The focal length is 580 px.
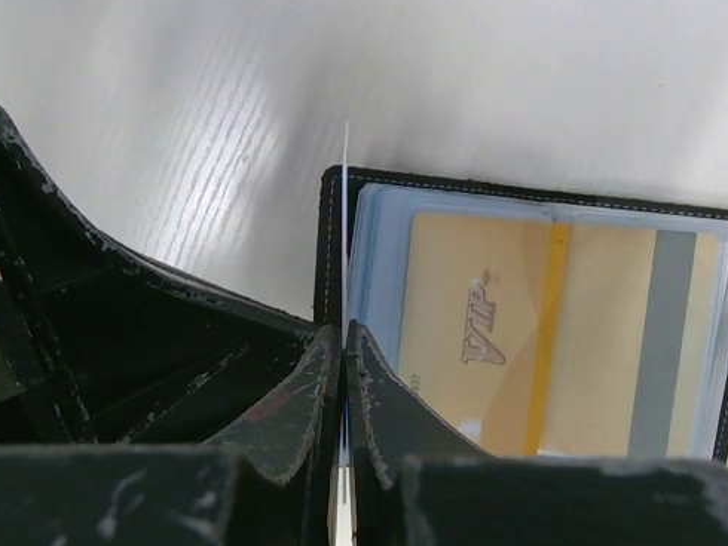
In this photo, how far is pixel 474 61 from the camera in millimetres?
212

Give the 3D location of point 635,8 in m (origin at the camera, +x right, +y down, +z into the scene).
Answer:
(0.094, -0.092, 0.198)

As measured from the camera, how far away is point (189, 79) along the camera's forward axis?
9.25 inches

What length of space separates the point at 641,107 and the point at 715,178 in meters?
0.035

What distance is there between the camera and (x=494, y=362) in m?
0.205

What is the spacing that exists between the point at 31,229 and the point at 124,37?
163mm

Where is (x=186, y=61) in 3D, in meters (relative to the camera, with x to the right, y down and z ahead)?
(-0.073, -0.086, 0.234)

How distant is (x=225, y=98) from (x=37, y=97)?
0.291ft

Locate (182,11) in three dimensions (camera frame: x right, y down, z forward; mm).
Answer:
(-74, -106, 232)

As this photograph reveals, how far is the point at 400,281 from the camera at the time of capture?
0.638 ft

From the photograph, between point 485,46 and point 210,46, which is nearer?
point 485,46

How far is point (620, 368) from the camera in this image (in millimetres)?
206

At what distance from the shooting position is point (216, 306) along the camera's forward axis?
0.486ft

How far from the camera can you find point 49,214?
0.110 metres

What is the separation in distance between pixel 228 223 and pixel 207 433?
106 mm

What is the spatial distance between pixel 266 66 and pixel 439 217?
0.096 metres

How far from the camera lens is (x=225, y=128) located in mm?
234

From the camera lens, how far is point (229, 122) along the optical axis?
0.766 feet

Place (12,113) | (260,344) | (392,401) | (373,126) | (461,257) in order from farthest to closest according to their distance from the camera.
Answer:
1. (12,113)
2. (373,126)
3. (461,257)
4. (260,344)
5. (392,401)

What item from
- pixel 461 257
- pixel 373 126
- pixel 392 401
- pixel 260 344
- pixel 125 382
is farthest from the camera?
pixel 373 126

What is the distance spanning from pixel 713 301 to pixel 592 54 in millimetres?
97
